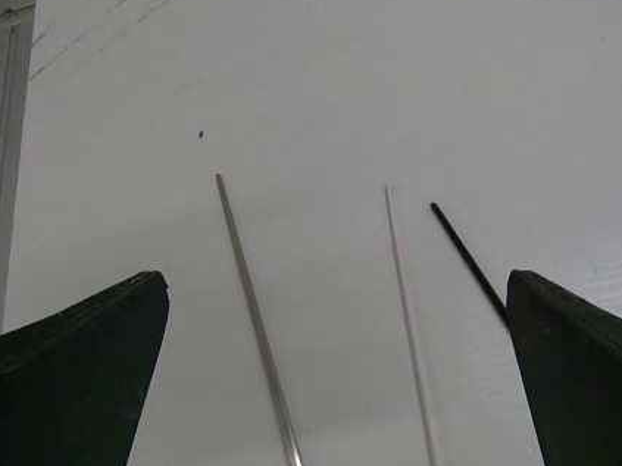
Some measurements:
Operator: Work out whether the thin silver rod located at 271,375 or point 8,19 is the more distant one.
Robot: Point 8,19.
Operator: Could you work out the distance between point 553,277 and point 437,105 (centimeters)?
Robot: 12.7 cm.
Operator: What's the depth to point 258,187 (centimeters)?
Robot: 35.4 cm.
